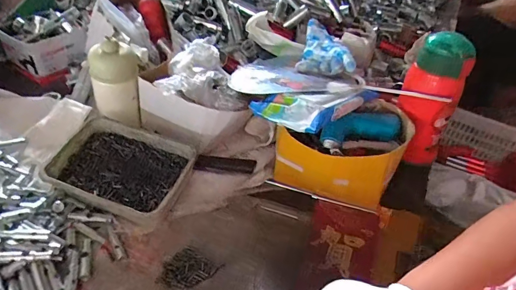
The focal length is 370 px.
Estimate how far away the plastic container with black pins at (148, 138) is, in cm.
49.7
